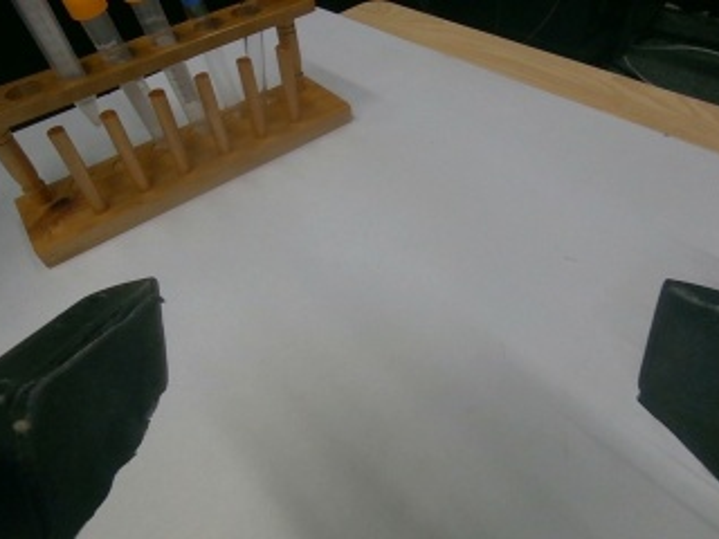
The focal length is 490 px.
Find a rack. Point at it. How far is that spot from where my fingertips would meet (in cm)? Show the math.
Where the fingertips would meet: pixel (390, 297), depth ≈ 11.2 cm
Rack: pixel (115, 192), depth ≈ 32.9 cm
Ahead = object depth - fingertip depth = 32.9 - 11.2 = 21.7 cm
Right of the fingertips ≈ -16.9 cm
Down from the fingertips ≈ -5.8 cm
Straight-line distance = √(ahead² + right² + down²) = √(21.7² + (-16.9)² + (-5.8)²) = 28.1 cm
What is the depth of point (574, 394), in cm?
22.2
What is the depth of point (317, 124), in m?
0.37
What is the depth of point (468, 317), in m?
0.26
